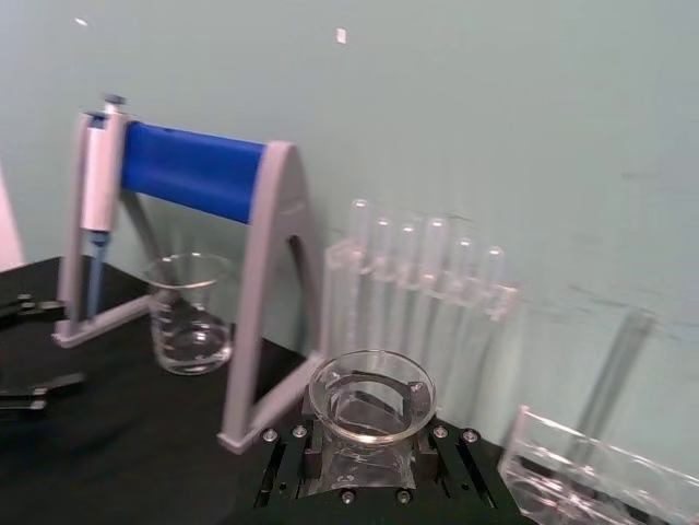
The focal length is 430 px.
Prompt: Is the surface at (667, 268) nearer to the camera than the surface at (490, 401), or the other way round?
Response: The surface at (667, 268).

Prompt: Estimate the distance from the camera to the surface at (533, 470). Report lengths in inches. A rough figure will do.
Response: About 15 inches.

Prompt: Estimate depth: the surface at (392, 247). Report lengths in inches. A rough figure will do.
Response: About 15 inches.

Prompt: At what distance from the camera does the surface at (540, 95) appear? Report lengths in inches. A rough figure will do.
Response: About 12 inches.

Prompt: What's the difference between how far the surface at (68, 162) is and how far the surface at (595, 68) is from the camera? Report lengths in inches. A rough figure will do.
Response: About 17 inches.

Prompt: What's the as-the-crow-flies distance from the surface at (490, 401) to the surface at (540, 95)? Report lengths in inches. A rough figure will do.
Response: About 11 inches.

